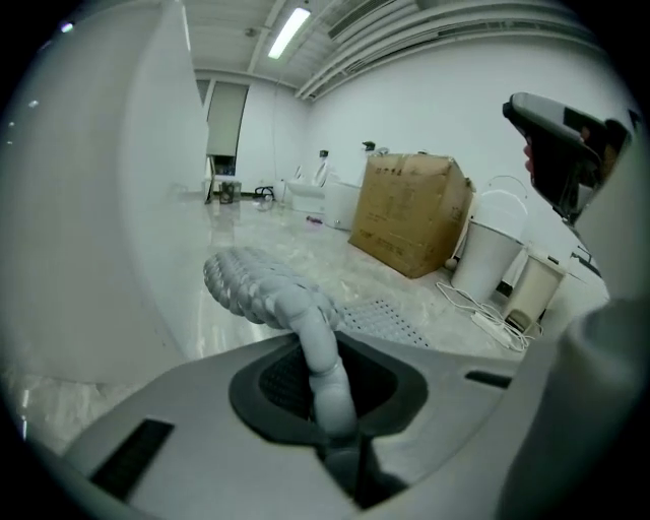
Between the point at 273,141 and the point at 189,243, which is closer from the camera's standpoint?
the point at 189,243

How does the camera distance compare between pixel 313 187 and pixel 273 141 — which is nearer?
pixel 313 187

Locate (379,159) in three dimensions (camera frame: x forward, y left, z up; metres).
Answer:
(0.823, -0.345, 0.608)

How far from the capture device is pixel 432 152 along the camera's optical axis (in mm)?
1171

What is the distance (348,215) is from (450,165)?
3.294 ft

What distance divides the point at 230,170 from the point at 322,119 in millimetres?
2201

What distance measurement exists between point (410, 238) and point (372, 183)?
42.9 cm

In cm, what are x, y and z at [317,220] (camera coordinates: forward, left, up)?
(160.8, 6.6, 39.6)

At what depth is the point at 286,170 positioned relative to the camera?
319.3 centimetres

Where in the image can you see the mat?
[266,289]

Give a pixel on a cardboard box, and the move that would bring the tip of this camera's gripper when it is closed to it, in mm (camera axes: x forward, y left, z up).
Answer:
[411, 214], offset (594, -443, 274)

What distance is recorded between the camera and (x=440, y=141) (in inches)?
42.36

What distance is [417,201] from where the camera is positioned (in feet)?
2.184

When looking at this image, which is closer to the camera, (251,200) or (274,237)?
(274,237)

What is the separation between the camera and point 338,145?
224.7 centimetres

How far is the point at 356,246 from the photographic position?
1.066 m

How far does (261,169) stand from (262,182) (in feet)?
0.954

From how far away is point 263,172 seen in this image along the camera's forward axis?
2.980 metres

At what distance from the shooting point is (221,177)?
103.84 inches
